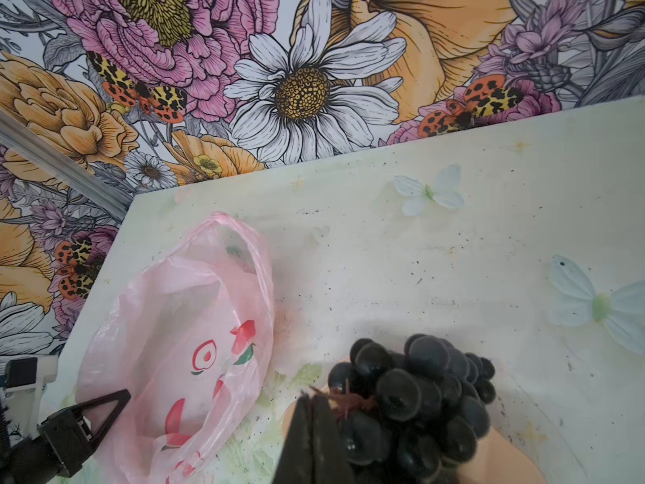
Prompt: Report the depth value at the bag located at (x=184, y=335). (in cm)
Response: It's roughly 47.6 centimeters from the lens.

Prompt: Do you think the spot at (x=256, y=34) or the spot at (x=238, y=88) is closer to the camera?
Response: The spot at (x=256, y=34).

Prompt: Quick one: depth of the spot at (x=515, y=384)? (in cm)
Response: Approximately 30.3 centimeters.

Prompt: Which is further into the scene, the spot at (x=566, y=169) or the spot at (x=554, y=398)?
Response: The spot at (x=566, y=169) is further away.

